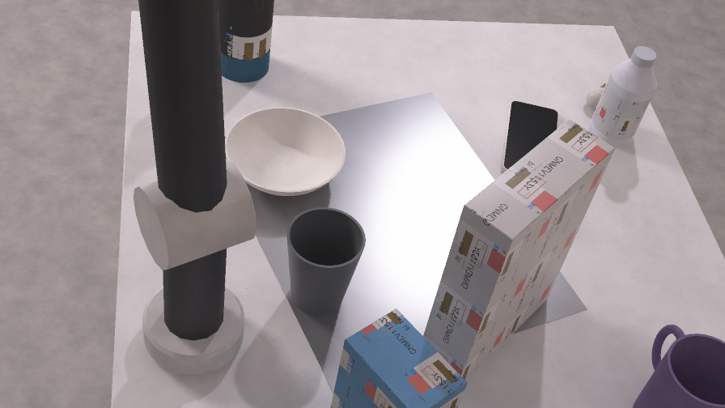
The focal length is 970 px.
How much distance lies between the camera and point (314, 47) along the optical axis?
1436mm

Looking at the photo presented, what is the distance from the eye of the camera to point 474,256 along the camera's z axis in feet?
3.038

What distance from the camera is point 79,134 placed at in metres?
2.352

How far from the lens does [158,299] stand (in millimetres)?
1052

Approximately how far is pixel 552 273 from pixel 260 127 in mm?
427

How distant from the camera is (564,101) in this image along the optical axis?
1.428 meters

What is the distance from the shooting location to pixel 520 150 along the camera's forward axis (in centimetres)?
133.1

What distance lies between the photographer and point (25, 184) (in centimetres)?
222.2

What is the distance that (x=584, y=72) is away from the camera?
148.2cm

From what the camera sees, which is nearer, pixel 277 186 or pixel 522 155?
pixel 277 186

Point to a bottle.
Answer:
(625, 99)

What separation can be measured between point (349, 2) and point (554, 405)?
1.987 meters

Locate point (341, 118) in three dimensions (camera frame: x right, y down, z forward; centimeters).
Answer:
(-3.0, -11.8, 133.7)

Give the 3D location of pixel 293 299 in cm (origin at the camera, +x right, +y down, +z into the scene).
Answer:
(-7.9, 11.0, 111.1)

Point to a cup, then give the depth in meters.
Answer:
[324,247], 1.115 meters

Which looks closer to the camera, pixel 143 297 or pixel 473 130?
pixel 143 297

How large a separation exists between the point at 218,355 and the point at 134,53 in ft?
1.776

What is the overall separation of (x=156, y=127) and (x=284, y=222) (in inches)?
15.00

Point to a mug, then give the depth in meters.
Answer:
(690, 369), 1.065 meters

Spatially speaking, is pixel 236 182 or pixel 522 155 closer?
pixel 236 182

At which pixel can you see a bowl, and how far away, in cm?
(285,150), 127.4 cm
